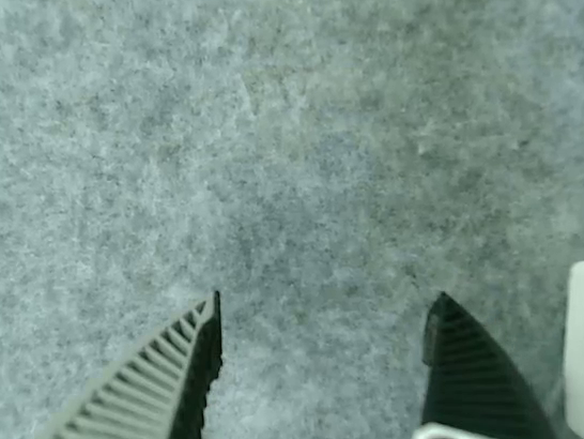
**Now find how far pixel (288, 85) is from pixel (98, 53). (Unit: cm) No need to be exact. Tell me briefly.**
That's roughly 5cm.

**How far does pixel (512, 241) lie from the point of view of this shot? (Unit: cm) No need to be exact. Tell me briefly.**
Around 14cm.

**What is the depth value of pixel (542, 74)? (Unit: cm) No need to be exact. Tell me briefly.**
Roughly 14cm.

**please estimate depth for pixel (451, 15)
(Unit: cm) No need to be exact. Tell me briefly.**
Maybe 14cm.

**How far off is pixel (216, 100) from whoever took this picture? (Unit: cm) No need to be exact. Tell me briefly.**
14cm, roughly.

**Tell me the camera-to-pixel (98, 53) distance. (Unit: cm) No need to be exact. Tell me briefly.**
About 14cm from the camera.

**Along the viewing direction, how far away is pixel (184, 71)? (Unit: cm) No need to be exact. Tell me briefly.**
14cm, roughly.

